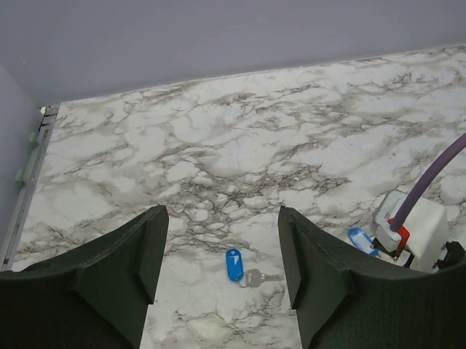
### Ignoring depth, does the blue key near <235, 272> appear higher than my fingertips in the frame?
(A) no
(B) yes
(A) no

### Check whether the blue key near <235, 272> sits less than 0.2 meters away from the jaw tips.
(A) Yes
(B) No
(B) No

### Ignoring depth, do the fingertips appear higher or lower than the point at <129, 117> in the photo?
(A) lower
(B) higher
(A) lower

